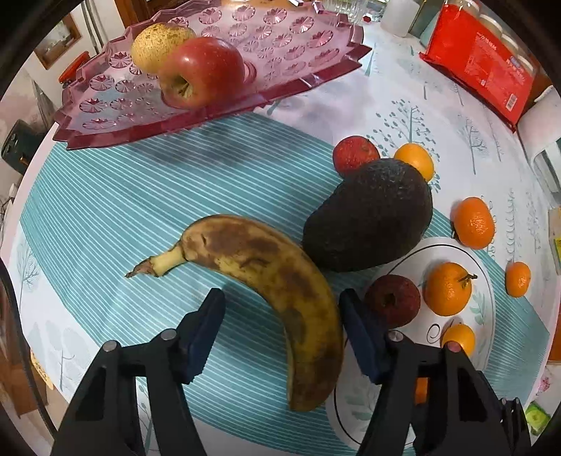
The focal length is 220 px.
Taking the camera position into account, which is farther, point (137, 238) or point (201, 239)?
point (137, 238)

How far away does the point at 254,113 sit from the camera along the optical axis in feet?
0.52

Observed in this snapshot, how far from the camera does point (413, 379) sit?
0.05 meters

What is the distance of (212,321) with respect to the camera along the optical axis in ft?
0.31

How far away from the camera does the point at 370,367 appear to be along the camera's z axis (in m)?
0.07

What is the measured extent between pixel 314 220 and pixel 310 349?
6.6 cm

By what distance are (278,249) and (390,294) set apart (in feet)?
0.23

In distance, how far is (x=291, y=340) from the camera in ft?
0.33

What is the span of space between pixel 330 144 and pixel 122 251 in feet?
0.59

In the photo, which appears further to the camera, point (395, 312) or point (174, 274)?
point (174, 274)

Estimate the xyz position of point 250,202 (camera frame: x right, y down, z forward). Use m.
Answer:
(-0.019, -0.024, 0.141)

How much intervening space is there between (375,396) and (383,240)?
0.12 metres

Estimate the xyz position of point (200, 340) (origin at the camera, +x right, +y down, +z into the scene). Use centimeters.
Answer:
(-3.3, 4.2, 7.8)

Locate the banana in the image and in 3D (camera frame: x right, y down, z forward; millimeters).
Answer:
(277, 284), at (-1, 22, 100)

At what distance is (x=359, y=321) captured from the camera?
8.6 centimetres

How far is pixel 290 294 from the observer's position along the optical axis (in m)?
0.10

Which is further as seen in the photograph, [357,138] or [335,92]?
[335,92]

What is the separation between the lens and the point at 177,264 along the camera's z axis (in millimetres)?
125
